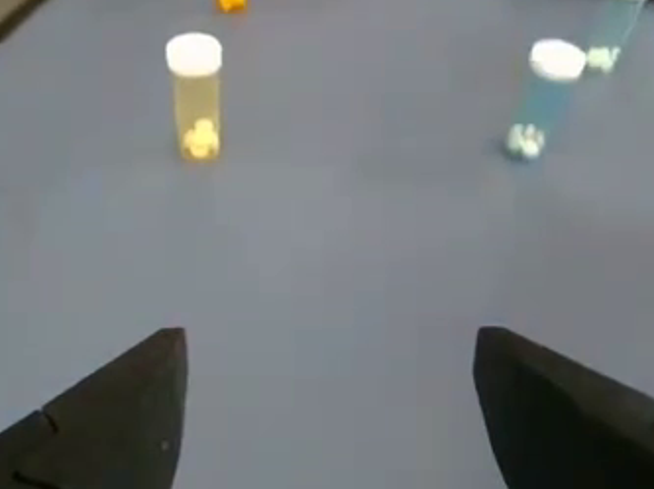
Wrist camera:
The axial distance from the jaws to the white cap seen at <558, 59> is 23.8 centimetres.
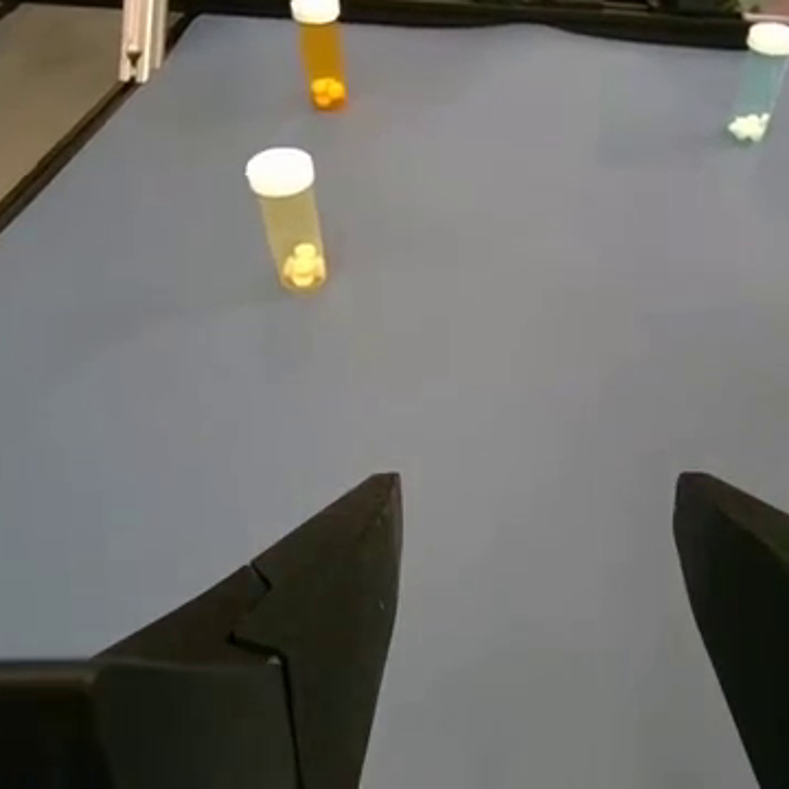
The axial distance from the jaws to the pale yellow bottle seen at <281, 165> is 21.4 centimetres.
